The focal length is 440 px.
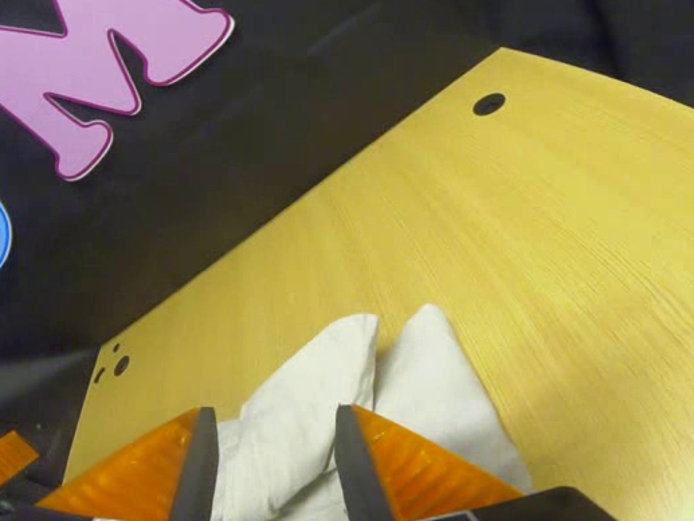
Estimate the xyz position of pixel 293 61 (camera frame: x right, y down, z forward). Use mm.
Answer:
(-72, -346, 592)

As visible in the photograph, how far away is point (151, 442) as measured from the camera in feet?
0.366

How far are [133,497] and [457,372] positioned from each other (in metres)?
0.284

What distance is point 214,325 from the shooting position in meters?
0.681

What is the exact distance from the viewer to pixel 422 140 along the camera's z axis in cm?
67.3

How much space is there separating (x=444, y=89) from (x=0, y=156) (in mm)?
784

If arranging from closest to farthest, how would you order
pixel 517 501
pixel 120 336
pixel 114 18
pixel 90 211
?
pixel 517 501
pixel 114 18
pixel 90 211
pixel 120 336

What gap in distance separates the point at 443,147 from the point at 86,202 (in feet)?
1.899

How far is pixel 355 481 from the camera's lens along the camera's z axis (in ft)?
0.343

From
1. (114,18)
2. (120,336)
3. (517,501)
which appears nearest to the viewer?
(517,501)

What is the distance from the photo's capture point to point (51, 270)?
64.0 cm

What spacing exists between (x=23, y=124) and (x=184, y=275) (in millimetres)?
435

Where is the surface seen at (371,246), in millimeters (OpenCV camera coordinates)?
(33, -21, 581)

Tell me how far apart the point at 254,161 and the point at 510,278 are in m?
0.464

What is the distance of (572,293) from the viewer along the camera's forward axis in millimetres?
351

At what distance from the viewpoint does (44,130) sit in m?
0.496

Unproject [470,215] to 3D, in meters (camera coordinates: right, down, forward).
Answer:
(0.151, -0.059, 0.504)

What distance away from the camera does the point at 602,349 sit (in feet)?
0.976

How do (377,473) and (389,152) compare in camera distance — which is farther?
(389,152)

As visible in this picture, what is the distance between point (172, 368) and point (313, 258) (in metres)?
0.323

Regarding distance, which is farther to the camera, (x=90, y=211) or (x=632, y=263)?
(x=90, y=211)

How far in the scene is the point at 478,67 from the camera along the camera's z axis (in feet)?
2.333

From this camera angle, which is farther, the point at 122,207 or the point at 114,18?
the point at 122,207
